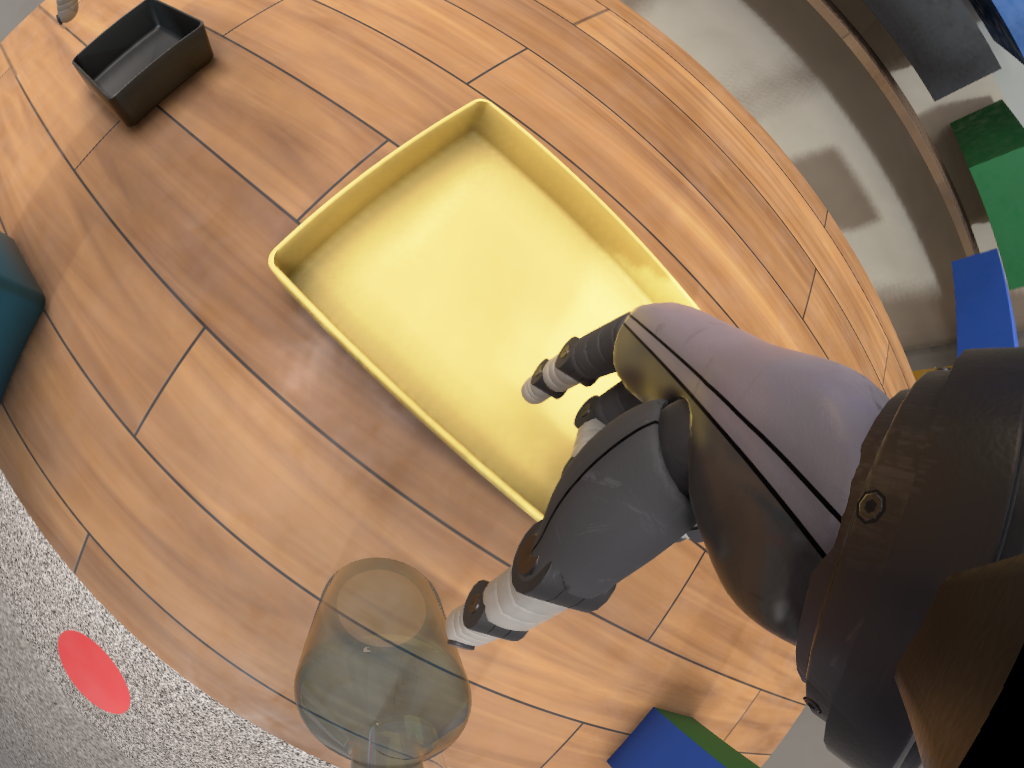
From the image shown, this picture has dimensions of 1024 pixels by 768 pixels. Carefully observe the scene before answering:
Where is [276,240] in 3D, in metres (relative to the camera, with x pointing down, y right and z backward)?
(-0.103, -0.169, -0.246)

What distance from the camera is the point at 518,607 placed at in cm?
9.8

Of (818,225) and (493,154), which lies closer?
(493,154)

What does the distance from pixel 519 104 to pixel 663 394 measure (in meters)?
0.347

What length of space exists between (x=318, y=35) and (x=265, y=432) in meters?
0.374

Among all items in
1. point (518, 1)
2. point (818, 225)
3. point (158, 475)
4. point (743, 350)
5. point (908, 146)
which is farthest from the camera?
point (908, 146)

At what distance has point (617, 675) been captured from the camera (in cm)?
29.4

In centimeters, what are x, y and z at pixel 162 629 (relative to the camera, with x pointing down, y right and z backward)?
(18.9, -26.8, -18.9)

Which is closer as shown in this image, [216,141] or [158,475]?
[158,475]

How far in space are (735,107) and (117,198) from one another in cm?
72.2

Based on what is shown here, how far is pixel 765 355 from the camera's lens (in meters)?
0.062

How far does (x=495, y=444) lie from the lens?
0.909 ft

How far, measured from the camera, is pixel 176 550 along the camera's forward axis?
20.4 cm

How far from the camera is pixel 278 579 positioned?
227 mm

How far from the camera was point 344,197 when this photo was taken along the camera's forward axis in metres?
0.225

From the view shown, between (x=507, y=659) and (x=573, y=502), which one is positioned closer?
(x=573, y=502)

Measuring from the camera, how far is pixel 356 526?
248 millimetres

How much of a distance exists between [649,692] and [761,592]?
15.17 inches

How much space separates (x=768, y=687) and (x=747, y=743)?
0.107m

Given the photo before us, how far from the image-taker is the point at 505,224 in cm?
29.4

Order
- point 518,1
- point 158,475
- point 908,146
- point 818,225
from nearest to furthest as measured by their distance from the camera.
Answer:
1. point 158,475
2. point 518,1
3. point 818,225
4. point 908,146

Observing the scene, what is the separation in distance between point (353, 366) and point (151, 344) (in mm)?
162

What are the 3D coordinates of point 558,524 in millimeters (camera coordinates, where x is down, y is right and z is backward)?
(31, 10, -85)
